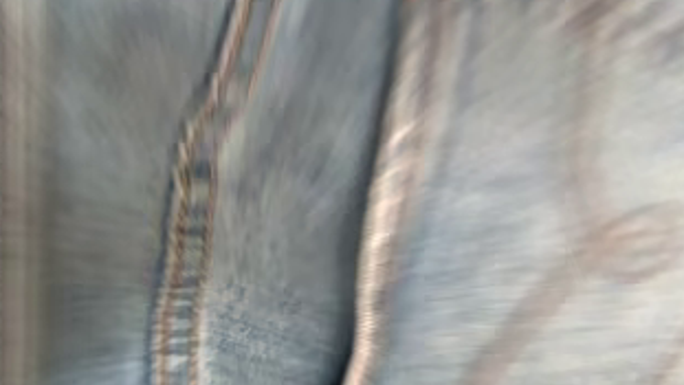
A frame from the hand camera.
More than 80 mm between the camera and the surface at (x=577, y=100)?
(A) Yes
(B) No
A

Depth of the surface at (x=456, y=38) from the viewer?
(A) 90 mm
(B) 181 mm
B

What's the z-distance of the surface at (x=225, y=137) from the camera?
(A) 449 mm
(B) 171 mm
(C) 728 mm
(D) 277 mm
B

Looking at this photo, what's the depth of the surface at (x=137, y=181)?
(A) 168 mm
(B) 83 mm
A

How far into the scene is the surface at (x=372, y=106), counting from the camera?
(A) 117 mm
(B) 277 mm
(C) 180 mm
C

